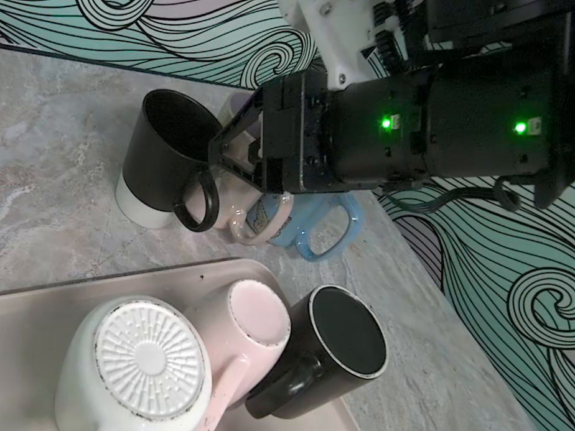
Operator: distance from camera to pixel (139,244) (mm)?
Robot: Maybe 401 mm.
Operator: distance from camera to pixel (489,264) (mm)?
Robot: Maybe 768 mm.
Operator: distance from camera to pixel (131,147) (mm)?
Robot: Maybe 375 mm.
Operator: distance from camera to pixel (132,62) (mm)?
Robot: Maybe 619 mm.
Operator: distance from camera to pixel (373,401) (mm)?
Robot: Maybe 477 mm.
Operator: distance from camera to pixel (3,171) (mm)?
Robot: Maybe 347 mm.
